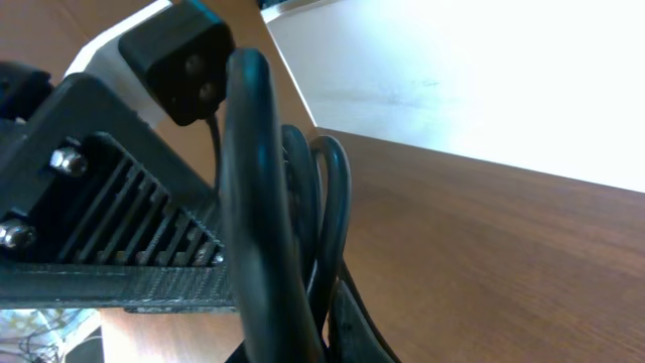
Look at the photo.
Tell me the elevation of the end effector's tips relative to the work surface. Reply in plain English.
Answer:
The tool tip's height over the work surface is 0.379 metres.
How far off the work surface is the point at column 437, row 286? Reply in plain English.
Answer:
The point at column 437, row 286 is 0.000 metres above the work surface.
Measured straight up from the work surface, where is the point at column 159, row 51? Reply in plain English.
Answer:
Measured up from the work surface, the point at column 159, row 51 is at 0.450 metres.
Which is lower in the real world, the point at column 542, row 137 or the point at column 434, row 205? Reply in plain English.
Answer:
Of the point at column 542, row 137 and the point at column 434, row 205, the point at column 434, row 205 is lower.
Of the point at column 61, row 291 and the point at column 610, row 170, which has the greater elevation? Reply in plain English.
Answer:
The one that's higher is the point at column 61, row 291.
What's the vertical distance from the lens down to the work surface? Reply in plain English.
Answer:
The camera is 0.455 metres above the work surface.
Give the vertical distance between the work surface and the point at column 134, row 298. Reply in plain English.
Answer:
Measured up from the work surface, the point at column 134, row 298 is at 0.409 metres.
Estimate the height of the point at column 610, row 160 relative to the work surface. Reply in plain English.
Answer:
The point at column 610, row 160 is 0.048 metres above the work surface.
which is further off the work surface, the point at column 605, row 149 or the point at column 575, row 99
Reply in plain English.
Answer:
The one that's higher is the point at column 575, row 99.
